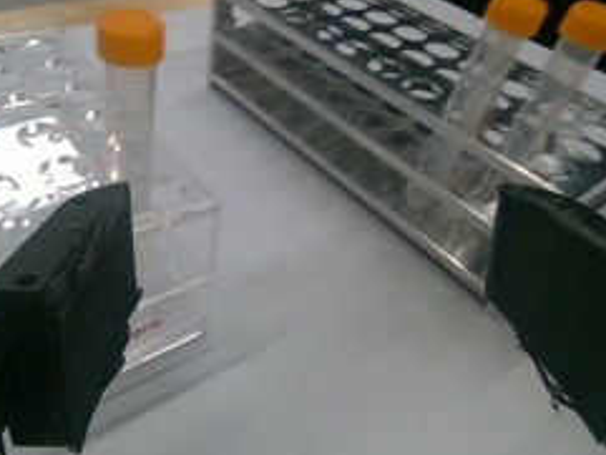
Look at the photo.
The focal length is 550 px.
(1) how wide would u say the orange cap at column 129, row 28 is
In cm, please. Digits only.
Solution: 1.9
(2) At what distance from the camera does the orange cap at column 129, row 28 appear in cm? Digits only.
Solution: 16.2
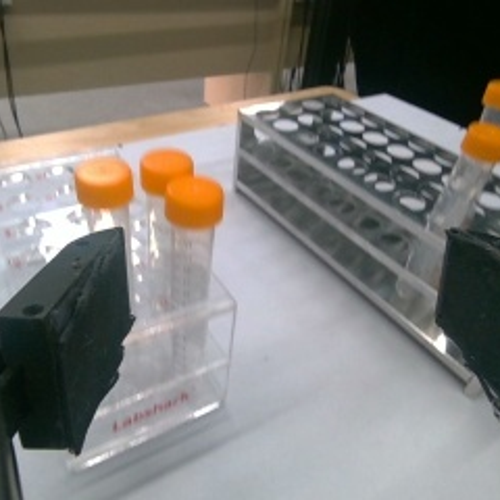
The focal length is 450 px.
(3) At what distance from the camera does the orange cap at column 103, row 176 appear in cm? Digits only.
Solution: 16.1
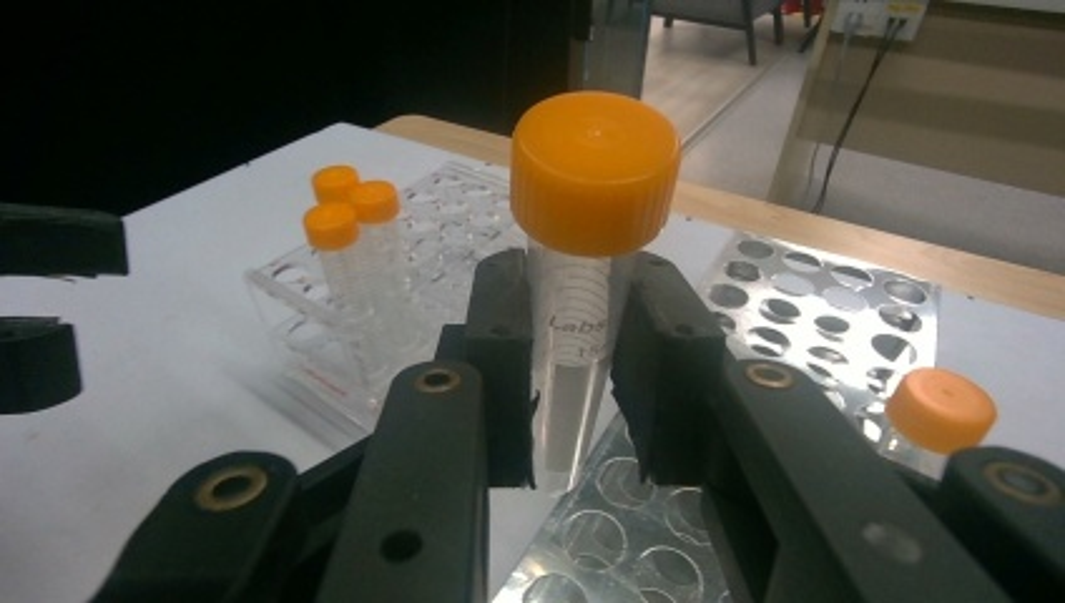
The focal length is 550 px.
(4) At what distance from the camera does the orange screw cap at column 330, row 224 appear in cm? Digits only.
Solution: 21.5
